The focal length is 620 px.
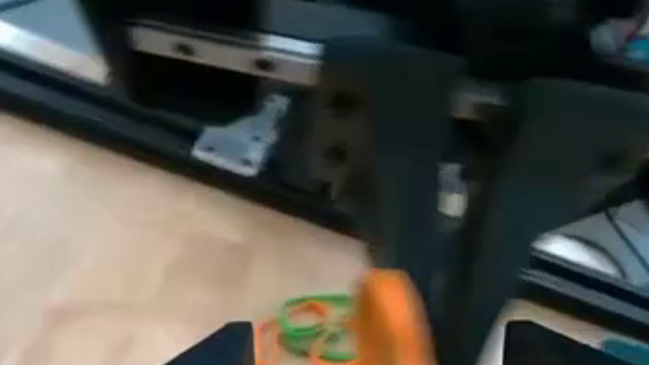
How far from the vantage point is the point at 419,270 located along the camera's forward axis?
0.124m

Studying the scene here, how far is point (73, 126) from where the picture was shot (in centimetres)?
45.8

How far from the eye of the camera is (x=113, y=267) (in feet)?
1.131

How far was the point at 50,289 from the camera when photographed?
1.020ft

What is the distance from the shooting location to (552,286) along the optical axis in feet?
1.662

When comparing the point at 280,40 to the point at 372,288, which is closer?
the point at 372,288

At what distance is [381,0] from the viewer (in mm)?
145

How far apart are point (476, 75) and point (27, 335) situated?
0.781 feet

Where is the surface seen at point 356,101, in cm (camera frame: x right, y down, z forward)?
(0.7, -1.6, 13.0)

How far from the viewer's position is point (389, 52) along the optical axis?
0.126 m

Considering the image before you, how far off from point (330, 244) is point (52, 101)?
23.1 centimetres

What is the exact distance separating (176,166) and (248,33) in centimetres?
32.8

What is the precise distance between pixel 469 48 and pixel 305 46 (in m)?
0.038

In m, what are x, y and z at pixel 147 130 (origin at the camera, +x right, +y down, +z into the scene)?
(-0.137, -0.039, 0.482)

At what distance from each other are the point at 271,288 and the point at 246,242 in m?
0.048

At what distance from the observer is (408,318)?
117 mm

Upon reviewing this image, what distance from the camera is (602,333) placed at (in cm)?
49.8

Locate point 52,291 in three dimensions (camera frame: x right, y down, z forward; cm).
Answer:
(-14.0, 5.6, 31.0)

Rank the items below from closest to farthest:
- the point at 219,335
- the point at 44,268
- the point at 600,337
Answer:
the point at 219,335
the point at 44,268
the point at 600,337

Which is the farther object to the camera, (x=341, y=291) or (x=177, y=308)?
(x=341, y=291)

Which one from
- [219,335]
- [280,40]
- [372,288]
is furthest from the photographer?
[280,40]

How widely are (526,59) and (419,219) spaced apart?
45mm

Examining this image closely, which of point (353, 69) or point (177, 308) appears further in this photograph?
point (177, 308)
